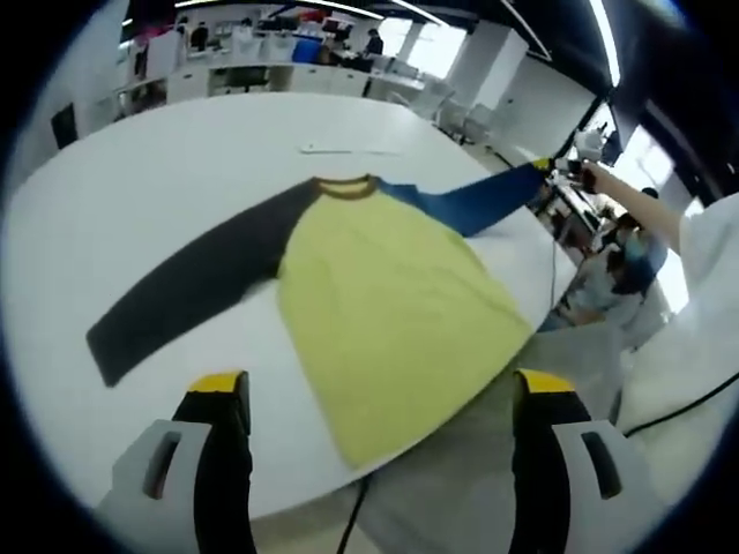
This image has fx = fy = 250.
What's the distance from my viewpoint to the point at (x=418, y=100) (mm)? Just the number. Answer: 2055
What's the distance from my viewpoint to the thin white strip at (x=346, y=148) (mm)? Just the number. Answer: 569
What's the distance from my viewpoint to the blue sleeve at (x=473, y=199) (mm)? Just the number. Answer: 506
